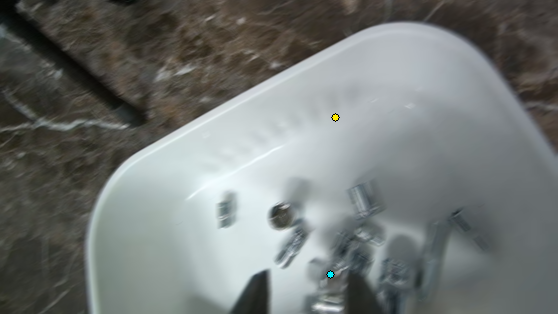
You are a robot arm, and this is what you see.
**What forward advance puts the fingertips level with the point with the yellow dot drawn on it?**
About 111 millimeters along the axis.

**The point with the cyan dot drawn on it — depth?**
It's roughly 170 millimeters from the lens.

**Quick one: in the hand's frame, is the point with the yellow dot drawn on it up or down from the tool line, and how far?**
That's 22 millimeters up, gripper frame.

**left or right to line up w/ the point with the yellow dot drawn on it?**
The point with the yellow dot drawn on it? right.

